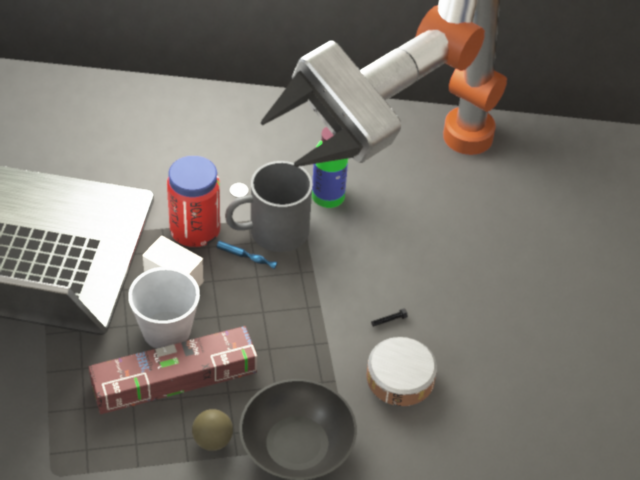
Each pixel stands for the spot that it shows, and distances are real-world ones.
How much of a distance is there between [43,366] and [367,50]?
28.53 inches

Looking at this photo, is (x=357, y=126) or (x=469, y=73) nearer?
(x=357, y=126)

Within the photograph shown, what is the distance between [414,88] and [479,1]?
41.6cm

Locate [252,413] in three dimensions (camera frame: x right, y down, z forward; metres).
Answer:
(-0.080, 0.207, 1.580)

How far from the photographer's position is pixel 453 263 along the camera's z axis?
1776mm

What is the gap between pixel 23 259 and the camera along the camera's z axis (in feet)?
5.677

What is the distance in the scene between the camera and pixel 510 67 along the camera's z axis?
2028mm

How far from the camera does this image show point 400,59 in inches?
58.18

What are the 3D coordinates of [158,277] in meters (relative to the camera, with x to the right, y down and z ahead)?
(-0.202, 0.047, 1.658)

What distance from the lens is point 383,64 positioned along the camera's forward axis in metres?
1.472

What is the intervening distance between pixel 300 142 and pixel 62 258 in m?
0.391

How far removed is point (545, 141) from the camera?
6.337ft

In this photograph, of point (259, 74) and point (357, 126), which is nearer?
point (357, 126)

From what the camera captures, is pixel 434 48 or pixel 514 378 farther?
pixel 514 378

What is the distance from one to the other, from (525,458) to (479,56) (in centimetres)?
53.6

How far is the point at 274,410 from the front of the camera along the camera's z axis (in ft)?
5.249

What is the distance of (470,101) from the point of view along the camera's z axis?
183.7cm
